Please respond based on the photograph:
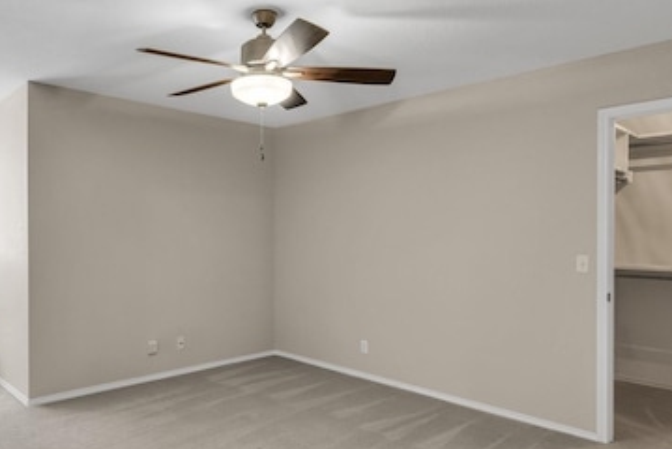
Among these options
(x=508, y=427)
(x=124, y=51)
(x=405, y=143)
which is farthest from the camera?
(x=405, y=143)

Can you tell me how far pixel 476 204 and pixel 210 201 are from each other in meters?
2.42

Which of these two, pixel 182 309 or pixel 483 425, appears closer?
pixel 483 425

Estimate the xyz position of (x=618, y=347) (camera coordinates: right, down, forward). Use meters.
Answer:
(2.49, 1.12, 5.23)

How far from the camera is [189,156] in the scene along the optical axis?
4.90 metres

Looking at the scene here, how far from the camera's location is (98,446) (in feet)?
10.0

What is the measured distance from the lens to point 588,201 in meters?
3.76

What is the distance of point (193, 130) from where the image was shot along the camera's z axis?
4.93m

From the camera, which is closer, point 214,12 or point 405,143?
point 214,12

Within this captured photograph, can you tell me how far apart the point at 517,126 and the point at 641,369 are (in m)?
2.62

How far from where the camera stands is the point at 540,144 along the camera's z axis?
396 centimetres

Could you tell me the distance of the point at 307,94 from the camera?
14.5 feet

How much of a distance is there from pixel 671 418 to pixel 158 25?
172 inches

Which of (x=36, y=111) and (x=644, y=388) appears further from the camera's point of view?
(x=644, y=388)

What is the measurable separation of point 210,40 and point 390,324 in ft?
9.28

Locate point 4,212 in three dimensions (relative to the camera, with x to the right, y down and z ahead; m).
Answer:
(-2.81, -0.11, 4.11)

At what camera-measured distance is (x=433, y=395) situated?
174 inches

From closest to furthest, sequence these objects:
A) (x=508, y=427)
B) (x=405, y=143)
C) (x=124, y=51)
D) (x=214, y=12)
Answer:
(x=214, y=12), (x=124, y=51), (x=508, y=427), (x=405, y=143)

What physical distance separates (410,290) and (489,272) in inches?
27.5

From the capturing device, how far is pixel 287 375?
15.9 ft

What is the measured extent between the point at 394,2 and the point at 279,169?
3.12m

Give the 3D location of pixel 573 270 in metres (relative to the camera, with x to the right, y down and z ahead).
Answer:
(1.54, 0.31, 3.81)

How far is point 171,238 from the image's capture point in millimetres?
4724
